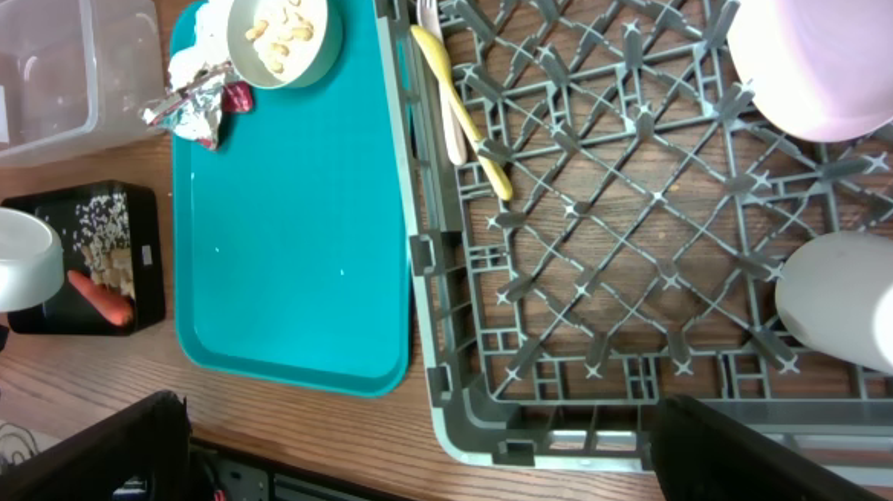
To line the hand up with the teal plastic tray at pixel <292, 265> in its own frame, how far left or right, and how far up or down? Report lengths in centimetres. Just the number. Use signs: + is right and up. [-13.5, -17.2]
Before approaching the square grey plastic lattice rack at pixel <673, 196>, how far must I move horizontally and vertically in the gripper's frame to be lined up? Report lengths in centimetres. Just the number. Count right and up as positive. [+18.8, -5.4]
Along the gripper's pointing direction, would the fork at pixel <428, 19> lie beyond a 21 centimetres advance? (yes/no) Yes
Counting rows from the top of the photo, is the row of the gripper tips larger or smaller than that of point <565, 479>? Smaller
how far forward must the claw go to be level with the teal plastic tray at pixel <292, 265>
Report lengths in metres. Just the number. 0.390
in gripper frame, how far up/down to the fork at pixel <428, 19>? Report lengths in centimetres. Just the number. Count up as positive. +6.6
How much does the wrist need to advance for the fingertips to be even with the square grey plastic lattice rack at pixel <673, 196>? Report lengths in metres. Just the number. 0.278
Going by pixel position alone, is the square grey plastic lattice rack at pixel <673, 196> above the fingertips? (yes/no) Yes
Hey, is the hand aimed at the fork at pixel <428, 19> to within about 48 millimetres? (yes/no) No
